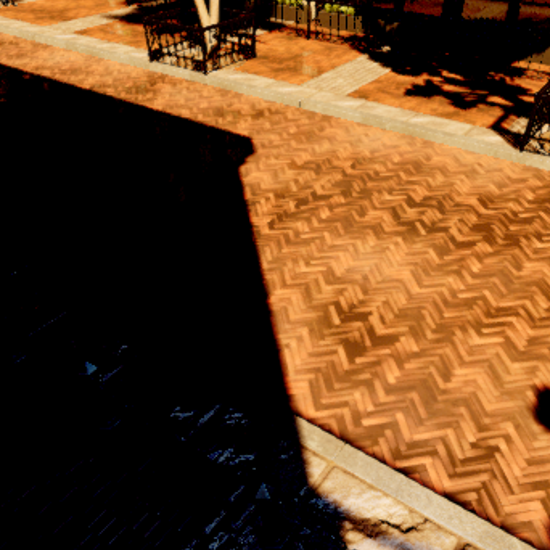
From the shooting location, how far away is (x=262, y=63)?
14543mm

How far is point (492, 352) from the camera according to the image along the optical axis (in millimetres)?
5748

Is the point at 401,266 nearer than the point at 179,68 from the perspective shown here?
Yes

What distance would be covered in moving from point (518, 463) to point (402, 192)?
5358 mm

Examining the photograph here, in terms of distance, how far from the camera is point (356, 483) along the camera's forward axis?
170 inches

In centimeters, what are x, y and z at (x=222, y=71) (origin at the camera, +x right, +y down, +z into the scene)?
(-127, -508, 1395)

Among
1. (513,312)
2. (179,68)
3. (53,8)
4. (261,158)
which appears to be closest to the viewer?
(513,312)

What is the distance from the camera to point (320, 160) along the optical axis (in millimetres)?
9978

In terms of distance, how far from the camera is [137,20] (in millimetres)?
18700

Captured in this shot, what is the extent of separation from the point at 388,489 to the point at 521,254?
14.9 feet

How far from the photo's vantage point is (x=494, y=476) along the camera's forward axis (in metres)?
4.47

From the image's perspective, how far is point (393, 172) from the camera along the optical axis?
373 inches

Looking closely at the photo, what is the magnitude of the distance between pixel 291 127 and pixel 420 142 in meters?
2.68

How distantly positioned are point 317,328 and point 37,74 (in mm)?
12084

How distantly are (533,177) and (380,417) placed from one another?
6.27 metres

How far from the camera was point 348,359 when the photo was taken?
5.76m

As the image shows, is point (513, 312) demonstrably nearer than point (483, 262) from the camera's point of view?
Yes

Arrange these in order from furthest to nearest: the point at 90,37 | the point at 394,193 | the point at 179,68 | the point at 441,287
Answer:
the point at 90,37 → the point at 179,68 → the point at 394,193 → the point at 441,287

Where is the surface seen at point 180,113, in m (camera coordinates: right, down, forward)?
(-2.03, -3.49, 12.07)

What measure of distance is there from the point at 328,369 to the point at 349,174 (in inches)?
190

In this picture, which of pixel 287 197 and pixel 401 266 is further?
pixel 287 197

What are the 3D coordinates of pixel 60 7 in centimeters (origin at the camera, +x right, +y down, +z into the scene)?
(-769, -954, 2049)

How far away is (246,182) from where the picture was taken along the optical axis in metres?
9.32
